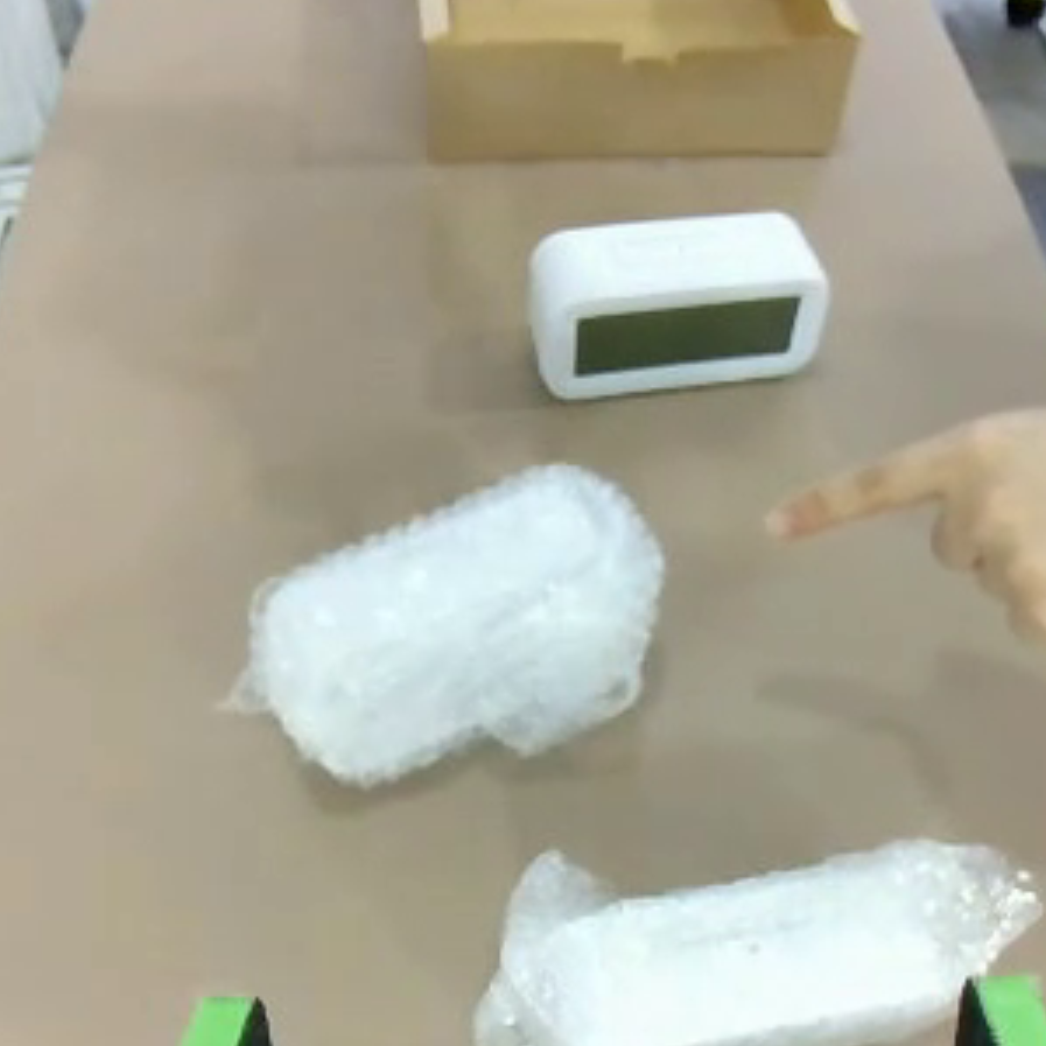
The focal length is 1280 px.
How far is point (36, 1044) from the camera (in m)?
0.450
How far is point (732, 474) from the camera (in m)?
0.599
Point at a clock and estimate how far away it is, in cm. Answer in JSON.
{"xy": [659, 302], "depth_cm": 56.4}
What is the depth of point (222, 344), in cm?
62.0
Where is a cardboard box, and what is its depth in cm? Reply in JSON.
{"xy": [652, 5], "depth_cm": 78.5}
